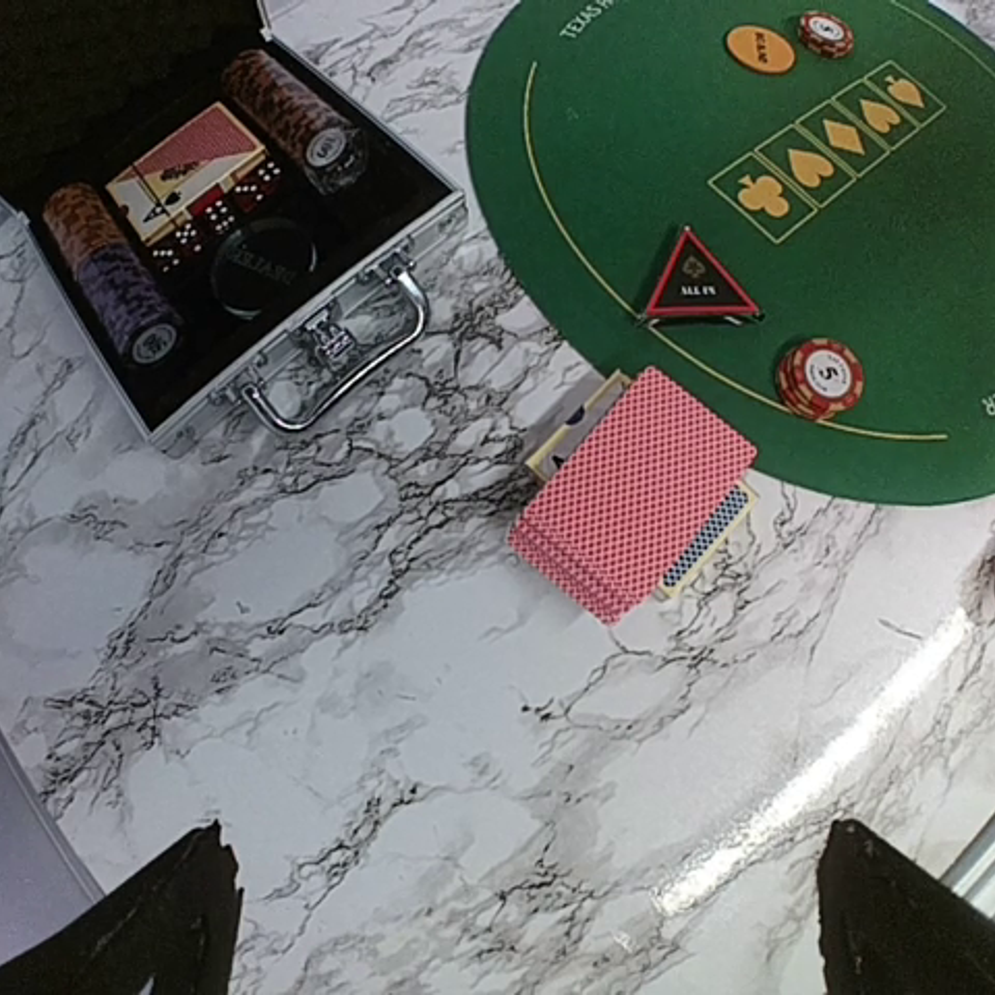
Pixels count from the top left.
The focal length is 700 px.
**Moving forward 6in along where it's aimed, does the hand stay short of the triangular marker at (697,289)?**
yep

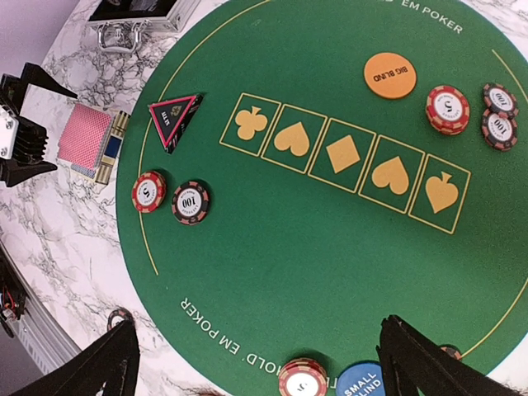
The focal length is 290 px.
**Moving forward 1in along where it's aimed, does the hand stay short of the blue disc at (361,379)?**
yep

